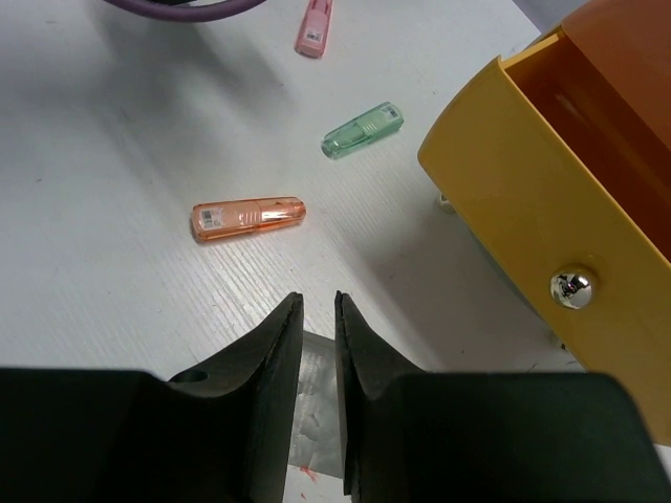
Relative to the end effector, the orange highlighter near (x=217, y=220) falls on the left.
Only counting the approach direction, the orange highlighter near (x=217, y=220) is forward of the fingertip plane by 12.4 cm.
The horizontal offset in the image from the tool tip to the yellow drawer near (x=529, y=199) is 10.4 cm right.
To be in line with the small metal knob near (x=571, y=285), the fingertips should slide 12.2 cm right.
